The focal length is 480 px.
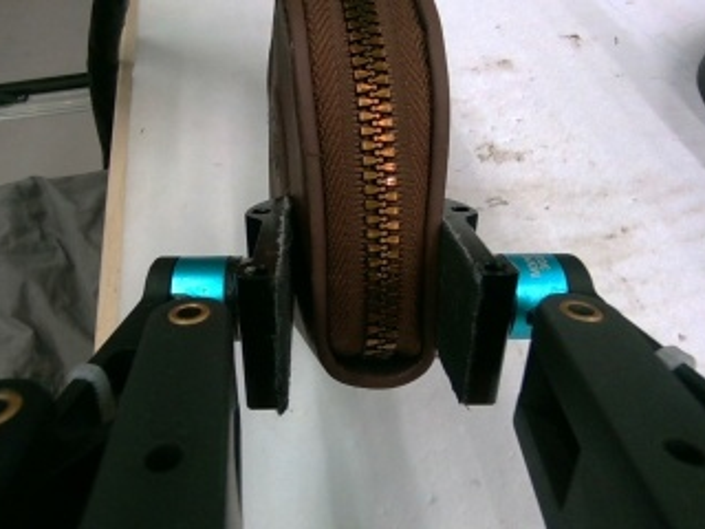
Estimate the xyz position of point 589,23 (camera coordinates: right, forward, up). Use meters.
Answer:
(0.141, 0.296, 0.145)

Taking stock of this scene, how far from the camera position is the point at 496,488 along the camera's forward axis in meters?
0.145

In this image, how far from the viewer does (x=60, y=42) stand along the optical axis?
1.519m

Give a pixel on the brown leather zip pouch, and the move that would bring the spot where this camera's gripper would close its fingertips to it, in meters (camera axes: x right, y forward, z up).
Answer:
[360,186], offset (0.001, -0.018, 0.022)

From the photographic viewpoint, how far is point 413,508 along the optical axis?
14.1 cm

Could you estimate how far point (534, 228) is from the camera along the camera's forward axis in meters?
0.203

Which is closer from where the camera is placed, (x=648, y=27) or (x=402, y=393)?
(x=402, y=393)

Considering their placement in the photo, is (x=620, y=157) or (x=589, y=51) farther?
(x=589, y=51)

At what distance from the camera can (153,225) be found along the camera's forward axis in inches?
8.17

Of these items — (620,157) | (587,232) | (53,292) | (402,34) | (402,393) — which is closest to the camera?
(402,34)

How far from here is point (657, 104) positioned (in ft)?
0.818

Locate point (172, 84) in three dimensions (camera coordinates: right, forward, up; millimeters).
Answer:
(-104, 270, 104)

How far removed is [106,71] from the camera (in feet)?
0.961

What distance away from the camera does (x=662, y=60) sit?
272 mm

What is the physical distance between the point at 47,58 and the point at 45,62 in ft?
0.089

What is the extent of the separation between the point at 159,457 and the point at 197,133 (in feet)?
0.726

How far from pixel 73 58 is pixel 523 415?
70.77 inches
